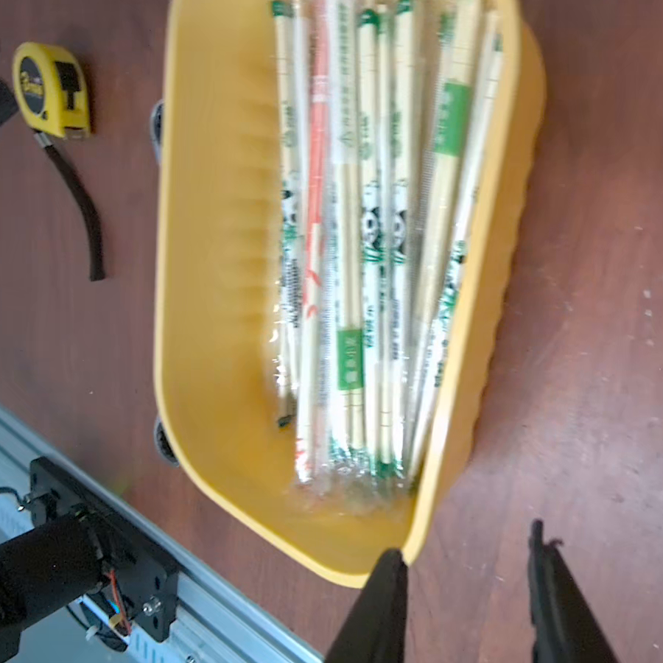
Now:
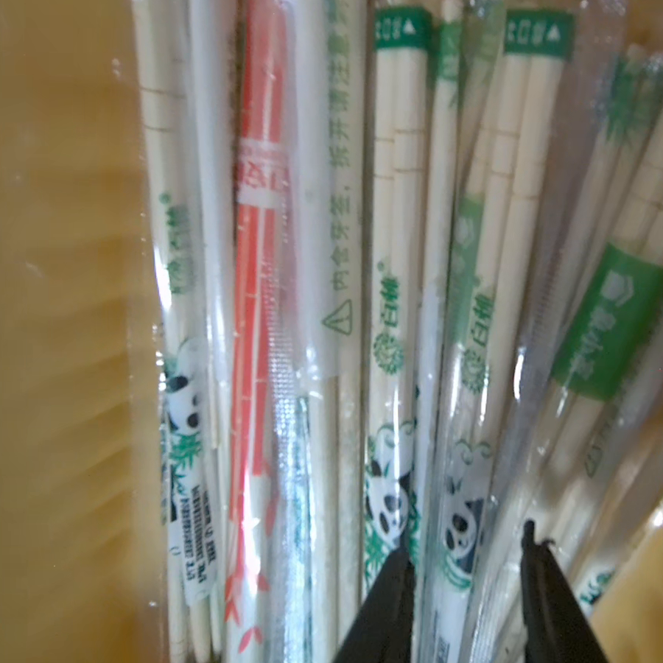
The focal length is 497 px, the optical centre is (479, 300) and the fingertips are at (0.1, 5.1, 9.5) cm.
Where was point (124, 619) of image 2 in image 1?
[256, 375]
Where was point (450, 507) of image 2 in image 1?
[393, 220]
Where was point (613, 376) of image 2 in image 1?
[454, 142]
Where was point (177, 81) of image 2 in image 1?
[291, 55]
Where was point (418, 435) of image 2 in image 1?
[380, 187]
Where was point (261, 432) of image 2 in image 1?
[319, 202]
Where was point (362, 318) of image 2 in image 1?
[356, 139]
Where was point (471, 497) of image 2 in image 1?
[400, 210]
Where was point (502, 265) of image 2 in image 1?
[403, 98]
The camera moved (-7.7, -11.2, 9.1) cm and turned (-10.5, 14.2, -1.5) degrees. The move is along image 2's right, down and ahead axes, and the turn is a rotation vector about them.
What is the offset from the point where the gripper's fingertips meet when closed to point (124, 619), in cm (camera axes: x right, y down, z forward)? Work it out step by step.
In image 1: (256, 375)
Lens distortion: small
Without the rotation = (256, 375) rotated by (10.5, -14.2, 1.5) degrees = (88, 279)
Parallax in y = 279 - 619 = -340 px
Pixels from centre = 279 - 300 = -21 px
Depth = (focal length * move down - pixels from centre * move ahead) / parallax = (497 * (-11.2) - (-21) * 9.1) / (-340) = (-5566.4 - (-191.1)) / (-340) = -5375.3 / (-340) = 15.8 cm
Right of the camera ≈ -11.3 cm
Down from the camera ≈ 9.5 cm
Offset = (right, down, depth) - fingertips = (-11.3, 9.5, 15.8) - (0.1, 5.1, 9.5) = (-11.4, 4.4, 6.3) cm
Between the fingers? no
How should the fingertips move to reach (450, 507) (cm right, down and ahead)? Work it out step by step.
In image 1: (393, 220)
Lens distortion: small
Without the rotation = (393, 220) rotated by (10.5, -14.2, 1.5) degrees = (253, 107)
Parallax in y = 107 - 507 = -400 px
Pixels from centre = 107 - 300 = -193 px
Depth = (focal length * move down - pixels from centre * move ahead) / parallax = (497 * (-11.2) - (-193) * 9.1) / (-400) = (-5566.4 - (-1756.3)) / (-400) = -3810.1 / (-400) = 9.5 cm
Right of the camera ≈ -0.6 cm
Down from the camera ≈ 3.7 cm
Offset = (right, down, depth) - fingertips = (-0.6, 3.7, 9.5) - (0.1, 5.1, 9.5) = (-0.7, -1.4, 0.0) cm
Between the fingers? maybe
